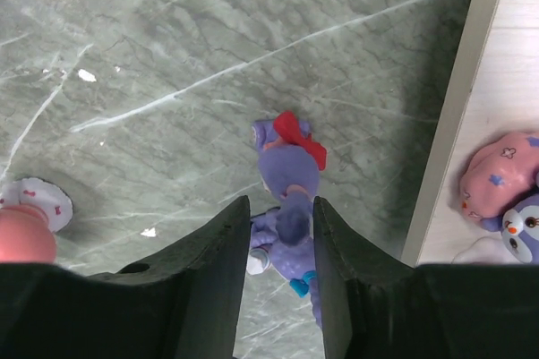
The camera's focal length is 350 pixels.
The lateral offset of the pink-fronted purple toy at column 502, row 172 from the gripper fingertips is 0.10 m to the right.
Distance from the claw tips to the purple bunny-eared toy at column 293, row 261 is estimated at 0.07 m.
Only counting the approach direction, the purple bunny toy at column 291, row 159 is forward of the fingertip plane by 0.03 m.
